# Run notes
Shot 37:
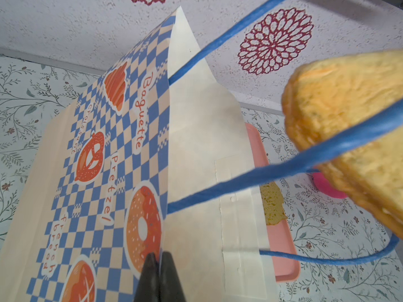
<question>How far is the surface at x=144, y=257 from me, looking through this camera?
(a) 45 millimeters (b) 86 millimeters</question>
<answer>(b)</answer>
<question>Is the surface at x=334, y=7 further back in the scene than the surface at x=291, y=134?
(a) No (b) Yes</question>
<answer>(b)</answer>
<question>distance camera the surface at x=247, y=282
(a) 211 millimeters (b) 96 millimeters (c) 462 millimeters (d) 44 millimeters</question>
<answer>(a)</answer>
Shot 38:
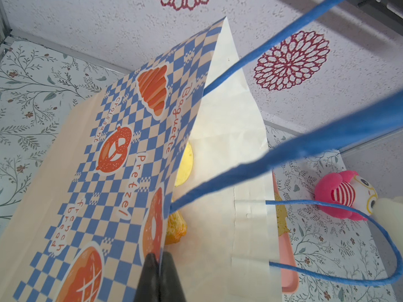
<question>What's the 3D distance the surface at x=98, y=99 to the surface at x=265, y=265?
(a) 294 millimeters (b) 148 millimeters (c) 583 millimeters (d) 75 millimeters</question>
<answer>(a)</answer>
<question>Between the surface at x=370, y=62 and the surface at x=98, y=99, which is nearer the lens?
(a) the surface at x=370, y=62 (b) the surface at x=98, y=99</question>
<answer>(b)</answer>
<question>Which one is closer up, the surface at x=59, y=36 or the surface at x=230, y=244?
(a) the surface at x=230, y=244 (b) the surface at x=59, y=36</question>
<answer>(a)</answer>
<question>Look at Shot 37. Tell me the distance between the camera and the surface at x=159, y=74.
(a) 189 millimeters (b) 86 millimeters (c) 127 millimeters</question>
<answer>(c)</answer>
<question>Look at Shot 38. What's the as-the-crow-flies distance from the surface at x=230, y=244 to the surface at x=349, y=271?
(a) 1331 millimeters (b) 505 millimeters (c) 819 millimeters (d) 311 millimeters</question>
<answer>(b)</answer>
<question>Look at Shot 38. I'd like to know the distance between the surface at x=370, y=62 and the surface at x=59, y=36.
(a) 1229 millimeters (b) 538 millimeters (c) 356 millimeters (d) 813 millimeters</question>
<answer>(d)</answer>
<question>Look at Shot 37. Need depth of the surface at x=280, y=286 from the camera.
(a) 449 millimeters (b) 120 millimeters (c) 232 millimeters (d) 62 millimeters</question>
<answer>(a)</answer>
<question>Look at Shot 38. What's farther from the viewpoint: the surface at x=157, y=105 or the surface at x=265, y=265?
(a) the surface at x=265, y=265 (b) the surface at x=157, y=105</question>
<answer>(a)</answer>
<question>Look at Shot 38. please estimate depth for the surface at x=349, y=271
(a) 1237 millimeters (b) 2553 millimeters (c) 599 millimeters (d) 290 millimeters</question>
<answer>(c)</answer>
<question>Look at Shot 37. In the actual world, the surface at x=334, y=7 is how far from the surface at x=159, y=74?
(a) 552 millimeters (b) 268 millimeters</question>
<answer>(a)</answer>
